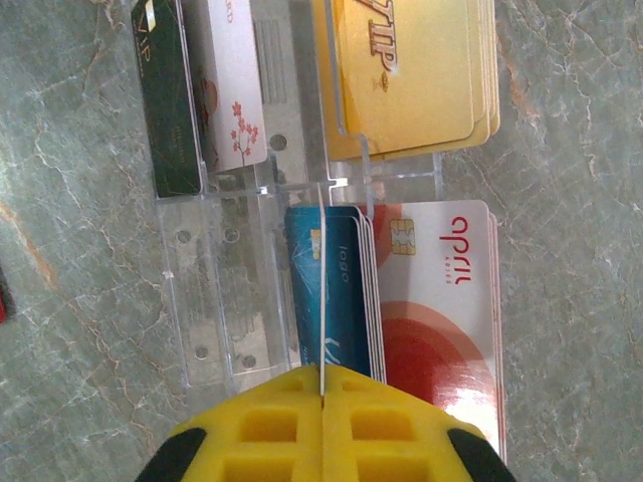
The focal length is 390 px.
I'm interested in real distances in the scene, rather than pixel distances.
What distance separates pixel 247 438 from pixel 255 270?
0.14 meters

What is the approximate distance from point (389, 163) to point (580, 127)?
0.18 metres

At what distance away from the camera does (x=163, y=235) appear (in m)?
0.20

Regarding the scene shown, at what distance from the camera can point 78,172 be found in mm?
185

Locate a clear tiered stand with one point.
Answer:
[226,300]

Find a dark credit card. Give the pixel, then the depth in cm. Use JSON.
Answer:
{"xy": [167, 109], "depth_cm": 16.1}

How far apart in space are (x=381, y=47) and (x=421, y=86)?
0.02 meters

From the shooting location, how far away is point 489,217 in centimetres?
10.5

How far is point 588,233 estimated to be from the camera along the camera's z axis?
24.3 centimetres

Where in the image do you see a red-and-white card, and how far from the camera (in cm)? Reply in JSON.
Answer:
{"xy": [442, 300], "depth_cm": 11.5}

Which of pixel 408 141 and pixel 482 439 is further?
pixel 408 141

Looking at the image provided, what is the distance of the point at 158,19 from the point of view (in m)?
0.15

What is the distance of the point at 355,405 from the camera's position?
0.07 meters

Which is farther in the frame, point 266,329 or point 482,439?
point 266,329

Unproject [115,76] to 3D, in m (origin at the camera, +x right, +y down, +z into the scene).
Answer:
(-0.099, -0.076, 0.184)

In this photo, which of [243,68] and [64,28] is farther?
[64,28]

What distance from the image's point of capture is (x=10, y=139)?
0.18 meters

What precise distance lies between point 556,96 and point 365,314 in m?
0.20

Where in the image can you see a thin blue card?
(322, 300)

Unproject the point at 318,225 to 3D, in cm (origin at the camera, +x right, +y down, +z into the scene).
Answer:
(-0.2, -0.4, 13.3)

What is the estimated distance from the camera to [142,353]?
20.0 centimetres
